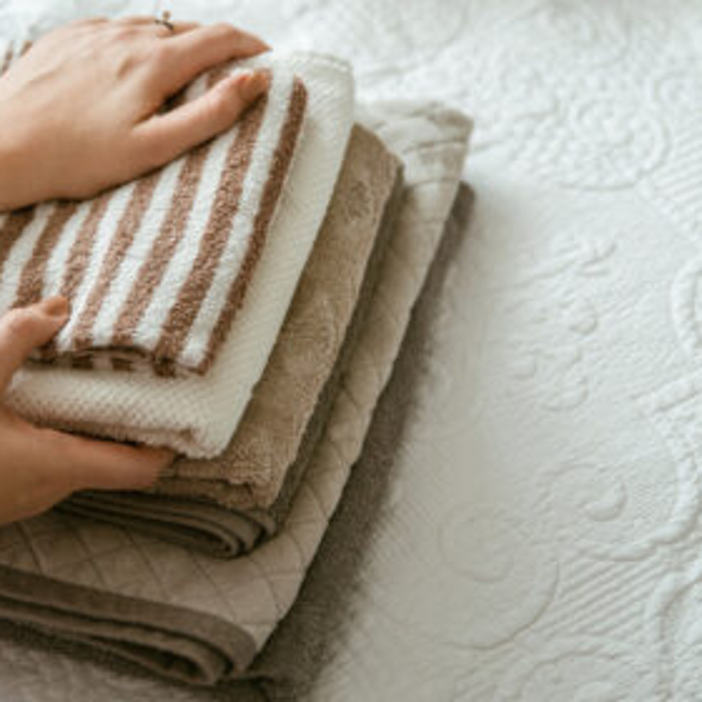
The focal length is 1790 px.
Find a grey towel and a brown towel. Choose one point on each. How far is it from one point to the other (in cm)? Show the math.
Grey towel: pixel (111, 505), depth: about 88.2 cm
Brown towel: pixel (292, 352), depth: about 88.7 cm
Gap across the image: about 11.7 cm
Depth gap = 88.7 - 88.2 = 0.5 cm
Total distance = sqrt(gap across the image^2 + depth gap^2) = sqrt(11.7^2 + 0.5^2) = 11.7 cm
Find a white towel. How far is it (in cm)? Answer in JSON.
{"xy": [101, 389], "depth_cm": 83.8}
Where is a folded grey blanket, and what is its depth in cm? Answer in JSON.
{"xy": [91, 555], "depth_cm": 88.4}
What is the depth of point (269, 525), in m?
0.862
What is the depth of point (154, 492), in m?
0.865
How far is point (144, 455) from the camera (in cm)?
84.2
